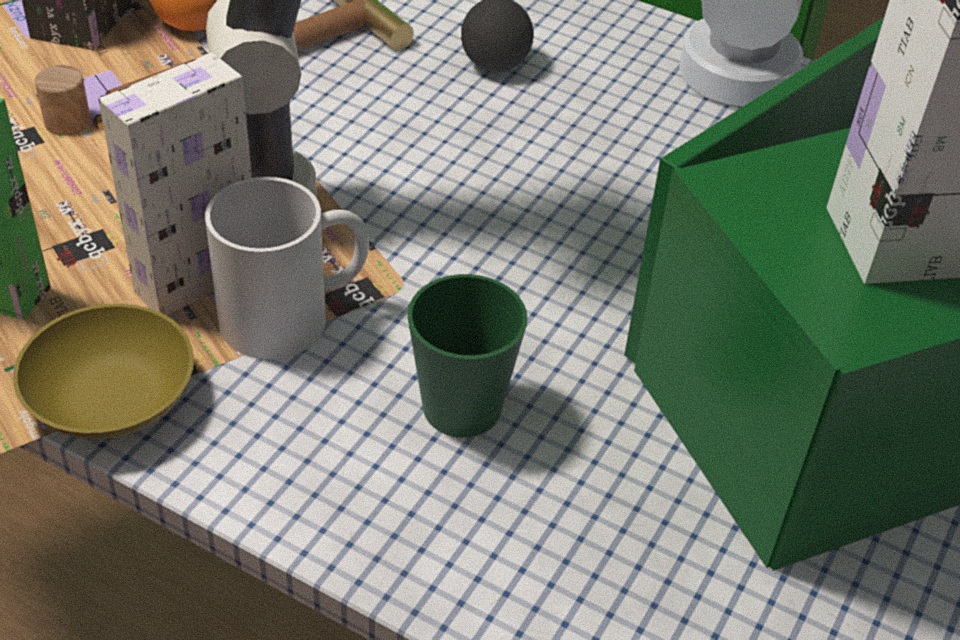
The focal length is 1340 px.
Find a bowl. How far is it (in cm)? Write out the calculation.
Location: (103, 370)
Edge pixels: (13, 371), (191, 371)
Size in pixels = 191 - 13 = 178 px
Physical size ≈ 11.7 cm
Distance = focal length · physical size / size in pixels = 1340 · 11.7 / 178 = 88.1 cm
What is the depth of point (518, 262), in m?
1.049
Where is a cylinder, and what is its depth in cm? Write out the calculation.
Location: (63, 100)
Edge pixels: (56, 66), (69, 134)
Size in pixels = √((69 - 56)² + (134 - 66)²) = 69 px
Physical size ≈ 5.7 cm
Distance = focal length · physical size / size in pixels = 1340 · 5.7 / 69 = 110.7 cm
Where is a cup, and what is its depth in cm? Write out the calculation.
Location: (467, 330)
Edge pixels: (460, 274), (486, 431)
Size in pixels = √((486 - 460)² + (431 - 274)²) = 159 px
Physical size ≈ 11.0 cm
Distance = focal length · physical size / size in pixels = 1340 · 11.0 / 159 = 92.7 cm
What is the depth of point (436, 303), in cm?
90.5
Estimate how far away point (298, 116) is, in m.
1.168
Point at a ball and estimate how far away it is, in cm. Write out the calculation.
Location: (497, 34)
Edge pixels: (461, 36), (533, 36)
Size in pixels = 533 - 461 = 72 px
Physical size ≈ 6.4 cm
Distance = focal length · physical size / size in pixels = 1340 · 6.4 / 72 = 119.1 cm
